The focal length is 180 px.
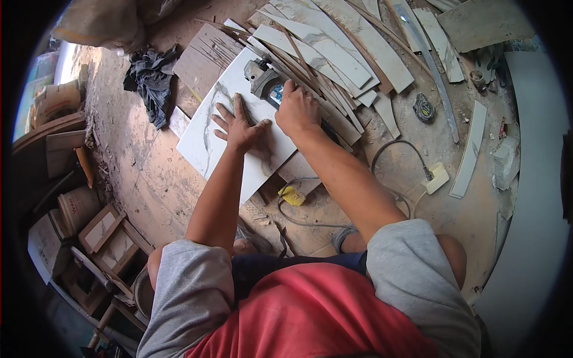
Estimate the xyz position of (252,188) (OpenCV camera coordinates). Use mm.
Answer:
(-126, 33, 544)

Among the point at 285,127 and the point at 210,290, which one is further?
the point at 285,127

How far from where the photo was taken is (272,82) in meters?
0.36

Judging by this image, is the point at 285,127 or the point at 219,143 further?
the point at 219,143

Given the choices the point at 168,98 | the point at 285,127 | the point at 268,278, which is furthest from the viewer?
the point at 168,98

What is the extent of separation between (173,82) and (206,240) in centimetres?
58.0

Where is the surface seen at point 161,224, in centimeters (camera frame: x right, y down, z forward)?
(-70.6, 25.2, 76.6)

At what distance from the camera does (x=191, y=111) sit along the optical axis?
549mm

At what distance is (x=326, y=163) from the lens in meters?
0.31

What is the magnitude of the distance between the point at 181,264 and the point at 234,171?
0.21m

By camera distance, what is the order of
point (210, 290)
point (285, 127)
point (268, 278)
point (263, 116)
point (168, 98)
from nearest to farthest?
point (210, 290)
point (268, 278)
point (285, 127)
point (263, 116)
point (168, 98)

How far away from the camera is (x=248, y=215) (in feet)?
2.22

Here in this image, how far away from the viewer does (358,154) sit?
552 mm

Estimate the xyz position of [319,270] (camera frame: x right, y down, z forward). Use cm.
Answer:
(4.3, 15.5, 27.8)

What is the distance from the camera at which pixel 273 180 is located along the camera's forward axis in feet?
2.01

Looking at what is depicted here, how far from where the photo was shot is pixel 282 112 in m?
0.36

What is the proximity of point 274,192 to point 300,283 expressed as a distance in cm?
40.3

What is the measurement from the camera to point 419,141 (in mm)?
511

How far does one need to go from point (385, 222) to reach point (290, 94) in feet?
0.98

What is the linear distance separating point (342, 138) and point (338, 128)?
0.03 meters

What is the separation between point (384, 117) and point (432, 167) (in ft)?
0.85

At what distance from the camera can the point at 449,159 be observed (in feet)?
1.68
